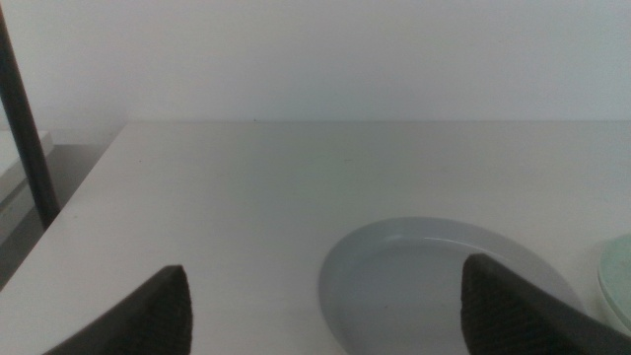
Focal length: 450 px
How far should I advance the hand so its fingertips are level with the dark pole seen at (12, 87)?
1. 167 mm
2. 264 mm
2
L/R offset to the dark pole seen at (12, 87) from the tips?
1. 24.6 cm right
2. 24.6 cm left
2
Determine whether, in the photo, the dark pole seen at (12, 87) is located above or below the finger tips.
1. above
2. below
1
